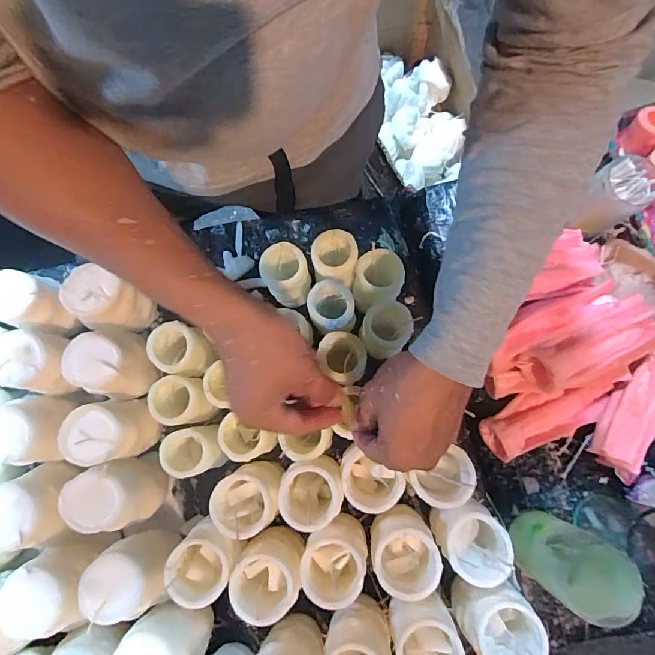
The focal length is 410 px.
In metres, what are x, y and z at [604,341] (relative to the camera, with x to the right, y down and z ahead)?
(0.293, 0.015, 0.435)

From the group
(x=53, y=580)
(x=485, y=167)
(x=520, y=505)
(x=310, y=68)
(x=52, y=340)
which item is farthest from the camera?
(x=520, y=505)

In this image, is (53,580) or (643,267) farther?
(643,267)

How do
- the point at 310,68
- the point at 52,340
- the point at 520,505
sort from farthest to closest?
the point at 520,505
the point at 52,340
the point at 310,68

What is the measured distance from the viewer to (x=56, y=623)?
1.232 ft

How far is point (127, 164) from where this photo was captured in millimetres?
290

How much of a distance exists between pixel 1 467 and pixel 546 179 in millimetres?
597

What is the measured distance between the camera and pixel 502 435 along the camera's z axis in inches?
18.31

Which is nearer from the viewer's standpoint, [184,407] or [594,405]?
[184,407]

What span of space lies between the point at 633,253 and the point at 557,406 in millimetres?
219

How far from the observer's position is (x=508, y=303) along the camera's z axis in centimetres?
29.4

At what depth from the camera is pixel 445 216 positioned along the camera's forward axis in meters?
0.563

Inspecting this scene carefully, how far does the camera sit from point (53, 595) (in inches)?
15.08

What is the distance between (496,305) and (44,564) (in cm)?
47.1

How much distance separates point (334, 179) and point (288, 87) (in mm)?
254

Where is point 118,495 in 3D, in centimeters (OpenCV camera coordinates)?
(-20.7, 16.6, 40.7)

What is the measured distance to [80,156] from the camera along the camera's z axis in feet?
0.910

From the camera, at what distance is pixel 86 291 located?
1.420 ft

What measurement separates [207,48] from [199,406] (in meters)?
0.321

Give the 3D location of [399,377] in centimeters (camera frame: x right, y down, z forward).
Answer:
(5.4, 3.8, 31.0)

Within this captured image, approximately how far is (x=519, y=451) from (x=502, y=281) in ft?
0.871

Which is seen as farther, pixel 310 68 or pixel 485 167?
pixel 485 167

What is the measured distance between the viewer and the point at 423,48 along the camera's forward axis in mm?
827
